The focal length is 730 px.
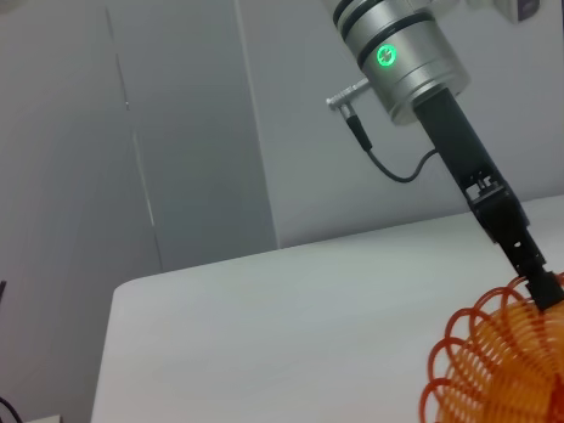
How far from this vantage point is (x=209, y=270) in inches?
35.06

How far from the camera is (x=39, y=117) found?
1248 millimetres

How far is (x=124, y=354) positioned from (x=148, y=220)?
634 mm

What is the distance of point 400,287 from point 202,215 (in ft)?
2.113

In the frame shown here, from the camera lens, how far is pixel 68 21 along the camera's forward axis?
1207 millimetres

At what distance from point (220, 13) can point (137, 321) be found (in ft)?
2.071

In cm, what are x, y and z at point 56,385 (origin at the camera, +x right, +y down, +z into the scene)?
(-40.9, 31.7, 139.7)

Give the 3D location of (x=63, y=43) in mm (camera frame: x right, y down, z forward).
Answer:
(-353, -274, 1217)

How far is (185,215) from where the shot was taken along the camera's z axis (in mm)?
1324

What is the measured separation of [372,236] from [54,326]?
2.326 ft

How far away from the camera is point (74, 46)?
122.0cm

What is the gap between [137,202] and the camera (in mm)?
1308

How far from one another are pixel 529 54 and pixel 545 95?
0.058 metres

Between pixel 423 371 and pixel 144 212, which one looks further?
pixel 144 212

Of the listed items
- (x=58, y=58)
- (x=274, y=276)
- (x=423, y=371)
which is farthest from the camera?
(x=58, y=58)

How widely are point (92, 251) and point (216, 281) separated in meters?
0.543

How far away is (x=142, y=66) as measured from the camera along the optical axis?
123.8 cm

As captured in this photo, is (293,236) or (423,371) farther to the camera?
(293,236)

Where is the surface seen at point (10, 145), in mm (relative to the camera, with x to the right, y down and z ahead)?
(-449, -111, 1258)

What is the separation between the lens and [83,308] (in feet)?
4.453

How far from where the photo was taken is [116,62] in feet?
4.045

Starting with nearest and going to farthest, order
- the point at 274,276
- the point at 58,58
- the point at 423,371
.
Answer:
the point at 423,371 < the point at 274,276 < the point at 58,58

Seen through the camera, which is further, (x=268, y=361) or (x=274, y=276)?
(x=274, y=276)
